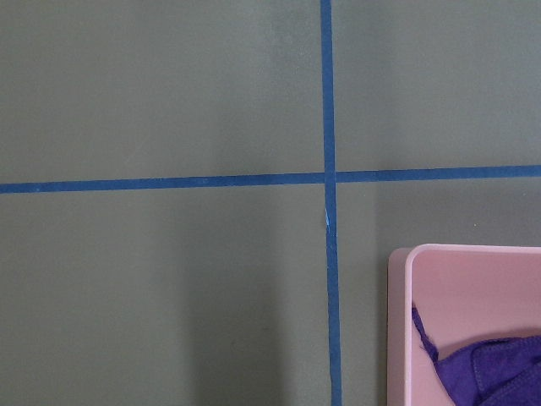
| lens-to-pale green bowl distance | Pale green bowl not found |
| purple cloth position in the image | column 487, row 373 |
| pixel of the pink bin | column 461, row 288 |
